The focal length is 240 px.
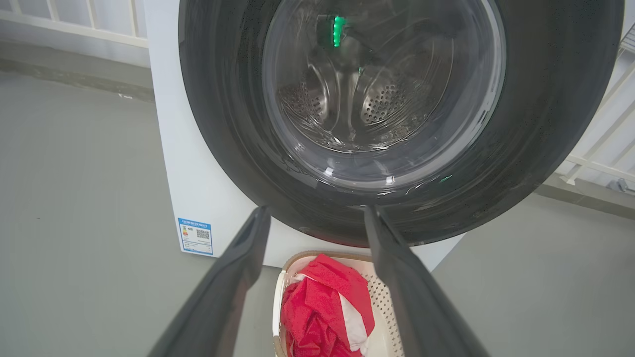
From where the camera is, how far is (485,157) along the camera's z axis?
0.345 meters

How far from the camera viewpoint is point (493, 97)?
315 millimetres

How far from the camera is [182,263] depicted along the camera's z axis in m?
0.564

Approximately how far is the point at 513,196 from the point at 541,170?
4.8 cm

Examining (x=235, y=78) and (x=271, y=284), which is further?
(x=271, y=284)

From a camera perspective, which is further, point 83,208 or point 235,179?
point 83,208

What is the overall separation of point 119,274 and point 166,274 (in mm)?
97

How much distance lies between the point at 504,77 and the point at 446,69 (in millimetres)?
71

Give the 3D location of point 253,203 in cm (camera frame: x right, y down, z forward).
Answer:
(-12.2, 6.2, 46.7)

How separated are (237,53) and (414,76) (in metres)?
0.253

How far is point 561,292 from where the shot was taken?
747 millimetres

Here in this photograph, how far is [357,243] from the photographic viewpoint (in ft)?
1.444

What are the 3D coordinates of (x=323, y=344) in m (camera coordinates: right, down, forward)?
(0.012, 0.298, 0.408)

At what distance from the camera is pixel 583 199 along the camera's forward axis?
47.96 inches

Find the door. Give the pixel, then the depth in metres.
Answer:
[545,124], 0.292 metres

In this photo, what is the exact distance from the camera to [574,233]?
1.039m

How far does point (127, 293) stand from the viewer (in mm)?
485

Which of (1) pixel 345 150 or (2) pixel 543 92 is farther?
(1) pixel 345 150
